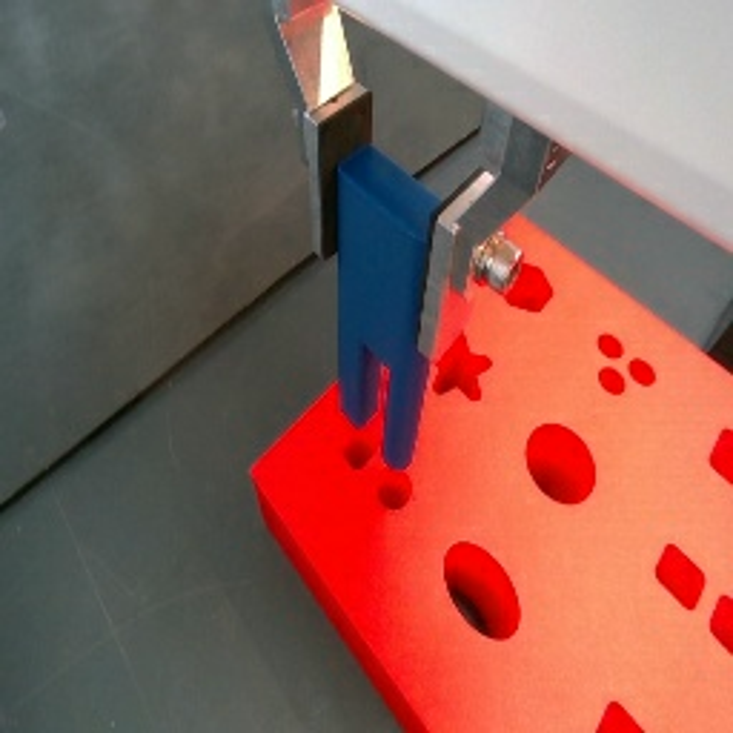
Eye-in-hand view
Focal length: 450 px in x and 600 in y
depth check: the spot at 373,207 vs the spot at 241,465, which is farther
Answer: Farther: the spot at 241,465
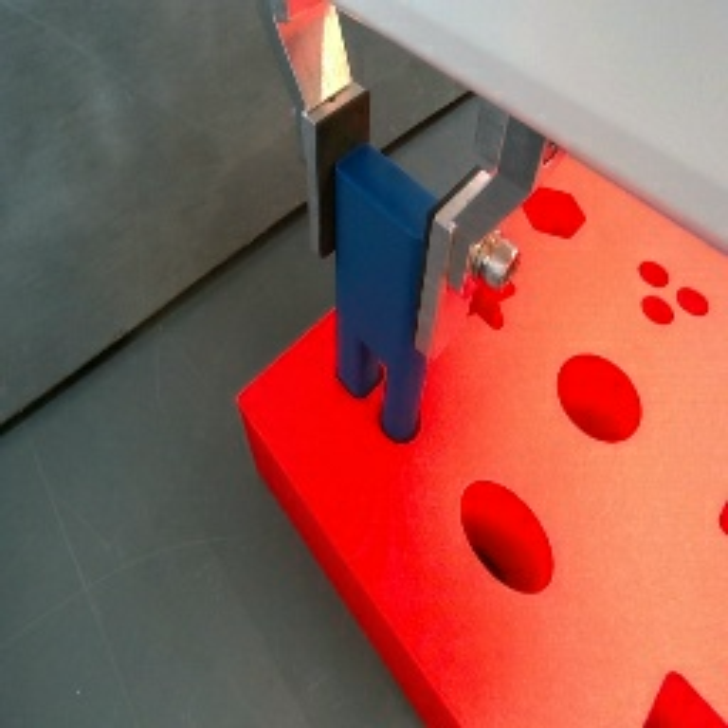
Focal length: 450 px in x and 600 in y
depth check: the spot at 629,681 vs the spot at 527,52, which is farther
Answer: Farther: the spot at 629,681
